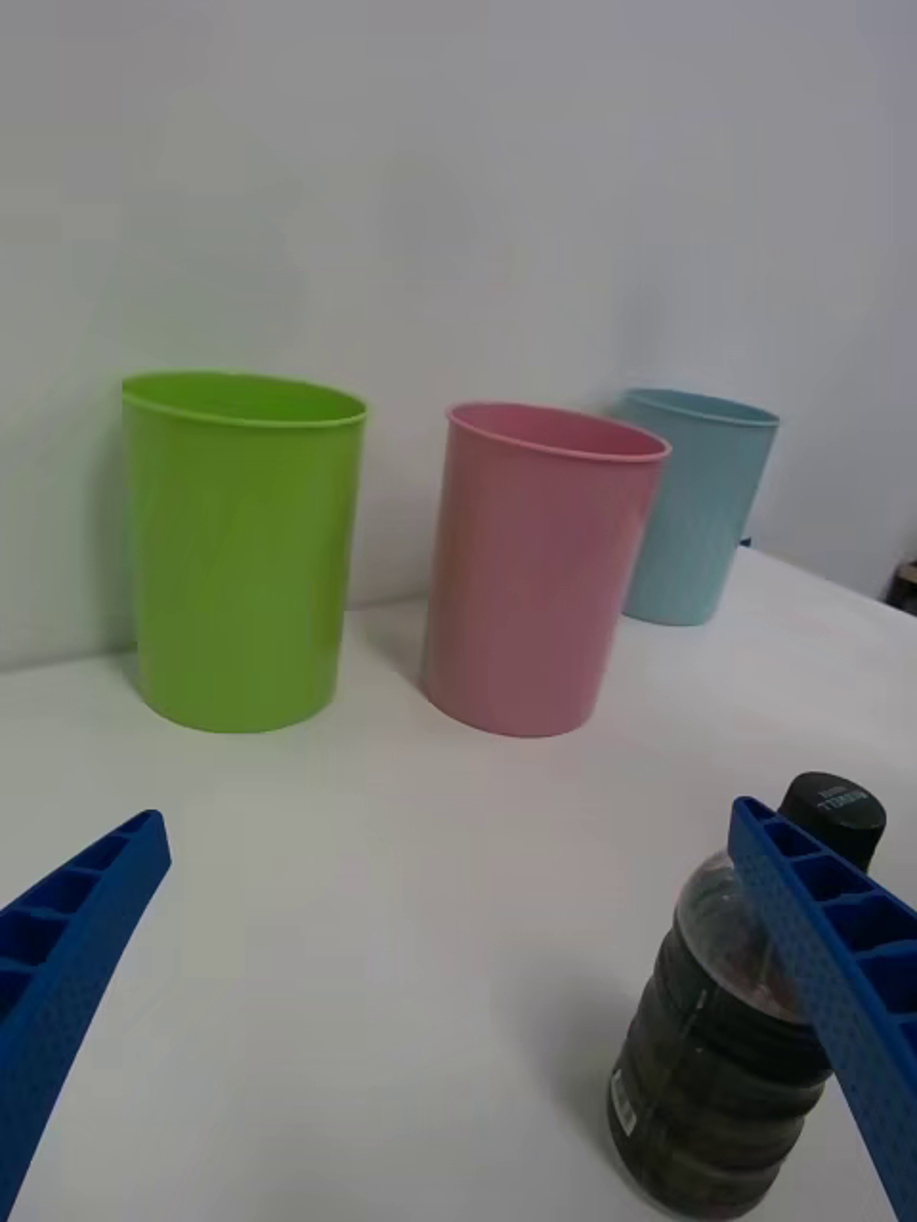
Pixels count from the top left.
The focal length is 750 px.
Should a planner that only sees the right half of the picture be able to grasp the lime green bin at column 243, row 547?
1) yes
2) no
2
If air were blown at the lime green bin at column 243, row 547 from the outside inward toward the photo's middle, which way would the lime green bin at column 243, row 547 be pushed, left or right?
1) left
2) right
2
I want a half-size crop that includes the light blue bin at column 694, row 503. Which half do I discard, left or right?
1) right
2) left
2
